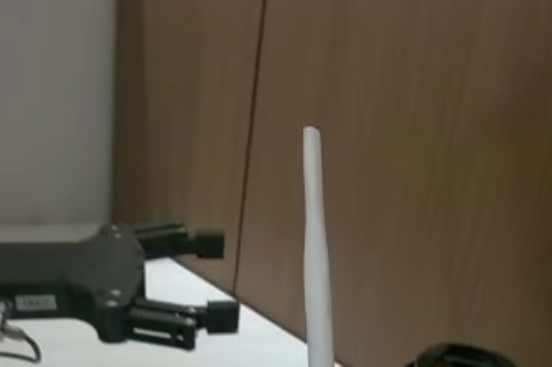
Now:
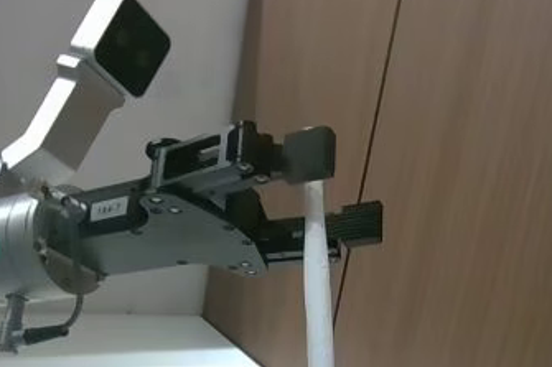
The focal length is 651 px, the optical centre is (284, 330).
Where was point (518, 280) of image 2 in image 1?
[413, 136]
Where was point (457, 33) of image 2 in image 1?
out of view
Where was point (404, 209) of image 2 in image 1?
[299, 80]
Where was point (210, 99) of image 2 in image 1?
out of view
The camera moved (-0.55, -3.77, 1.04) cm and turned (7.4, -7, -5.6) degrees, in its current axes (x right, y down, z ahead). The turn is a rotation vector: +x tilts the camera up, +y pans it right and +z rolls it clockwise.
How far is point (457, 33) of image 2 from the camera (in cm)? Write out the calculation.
Match in image 1: out of view, so can't triangulate
Depth ≈ 58.8 cm
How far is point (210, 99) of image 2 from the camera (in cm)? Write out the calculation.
Match in image 1: out of view, so can't triangulate
Depth ≈ 97.9 cm
